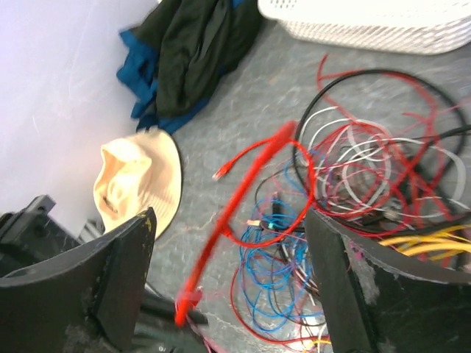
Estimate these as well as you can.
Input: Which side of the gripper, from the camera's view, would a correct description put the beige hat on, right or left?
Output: left
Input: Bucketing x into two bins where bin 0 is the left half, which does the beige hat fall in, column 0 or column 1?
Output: column 0
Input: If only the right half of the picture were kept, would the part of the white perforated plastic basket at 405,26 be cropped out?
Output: no
